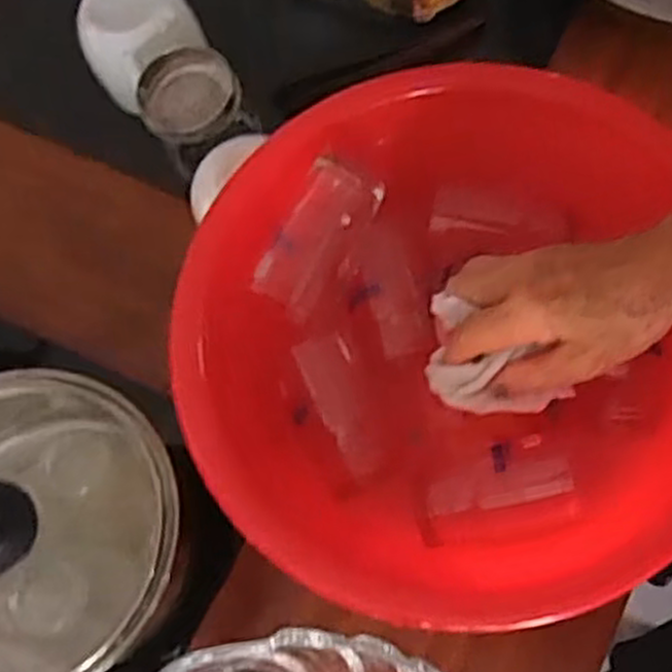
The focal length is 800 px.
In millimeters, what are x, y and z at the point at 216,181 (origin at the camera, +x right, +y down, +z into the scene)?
(-71, -95, 534)

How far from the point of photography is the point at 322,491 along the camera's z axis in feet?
1.442

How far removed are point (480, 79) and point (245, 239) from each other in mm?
161

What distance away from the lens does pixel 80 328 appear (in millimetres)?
547

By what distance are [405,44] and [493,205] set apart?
176mm

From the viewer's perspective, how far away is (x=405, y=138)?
472 mm

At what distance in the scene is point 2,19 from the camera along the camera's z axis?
26.07 inches

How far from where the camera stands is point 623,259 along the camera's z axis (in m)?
0.360

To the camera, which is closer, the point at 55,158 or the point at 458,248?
the point at 458,248

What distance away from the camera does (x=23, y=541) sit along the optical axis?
1.296ft

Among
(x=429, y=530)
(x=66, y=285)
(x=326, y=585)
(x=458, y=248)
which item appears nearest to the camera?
(x=326, y=585)

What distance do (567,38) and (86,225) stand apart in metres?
0.360

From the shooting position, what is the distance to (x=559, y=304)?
1.180ft

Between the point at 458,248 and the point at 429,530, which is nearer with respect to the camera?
the point at 429,530

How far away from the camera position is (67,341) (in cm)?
55.1

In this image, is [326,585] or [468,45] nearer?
[326,585]

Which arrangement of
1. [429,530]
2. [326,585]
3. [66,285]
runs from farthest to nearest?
1. [66,285]
2. [429,530]
3. [326,585]

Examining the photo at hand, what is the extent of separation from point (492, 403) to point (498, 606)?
104 millimetres

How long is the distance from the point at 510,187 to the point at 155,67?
23.3cm

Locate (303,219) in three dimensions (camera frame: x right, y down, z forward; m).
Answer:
(-0.016, -0.065, 0.471)

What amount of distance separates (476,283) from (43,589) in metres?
0.261

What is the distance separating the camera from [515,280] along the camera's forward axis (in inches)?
15.10

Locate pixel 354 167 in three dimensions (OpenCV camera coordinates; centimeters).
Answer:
(1.3, -9.5, 47.2)
